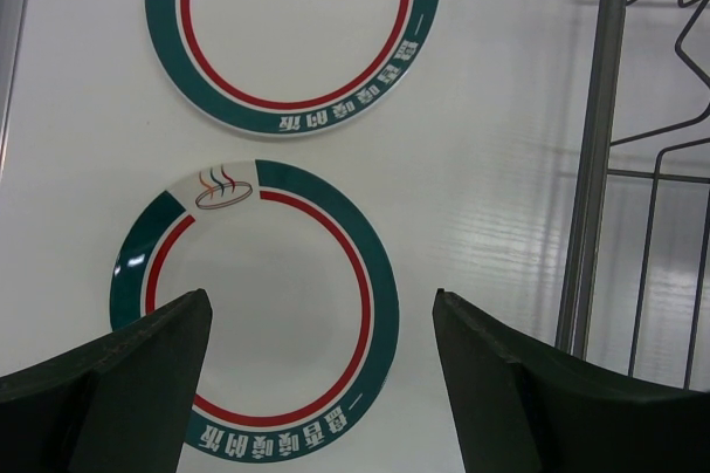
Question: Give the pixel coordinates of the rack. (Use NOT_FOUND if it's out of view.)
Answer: (590, 175)

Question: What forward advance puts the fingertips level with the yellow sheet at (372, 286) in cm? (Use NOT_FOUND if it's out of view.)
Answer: NOT_FOUND

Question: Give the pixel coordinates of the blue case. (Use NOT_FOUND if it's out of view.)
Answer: NOT_FOUND

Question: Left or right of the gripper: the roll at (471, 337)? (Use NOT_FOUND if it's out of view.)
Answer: NOT_FOUND

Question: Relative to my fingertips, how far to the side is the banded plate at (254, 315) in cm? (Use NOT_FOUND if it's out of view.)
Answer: 5.2 centimeters left

